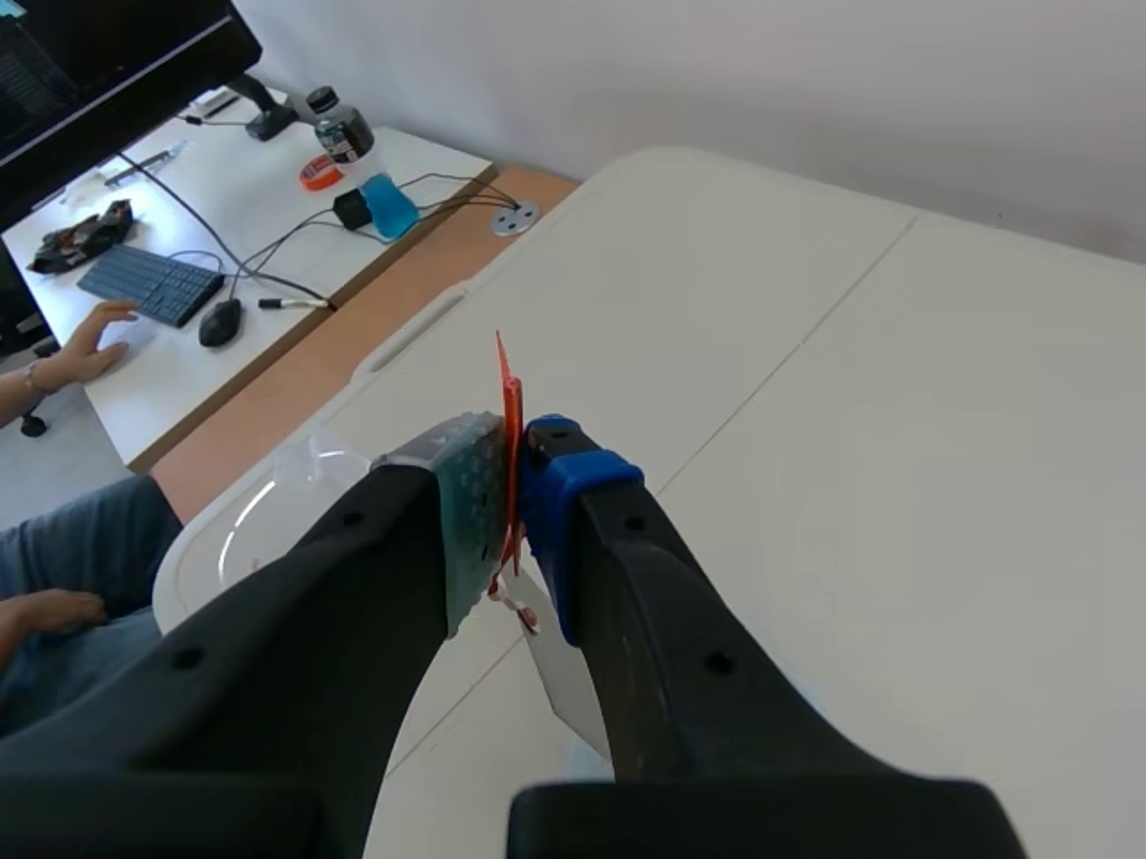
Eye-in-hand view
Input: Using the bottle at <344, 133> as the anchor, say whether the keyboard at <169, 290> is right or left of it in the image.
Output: left
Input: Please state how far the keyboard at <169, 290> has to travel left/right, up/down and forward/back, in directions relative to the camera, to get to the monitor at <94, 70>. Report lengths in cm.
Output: 10.8 left, then 35.9 up, then 3.2 back
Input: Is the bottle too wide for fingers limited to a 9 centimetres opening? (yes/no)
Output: no
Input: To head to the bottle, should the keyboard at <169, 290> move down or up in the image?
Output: up
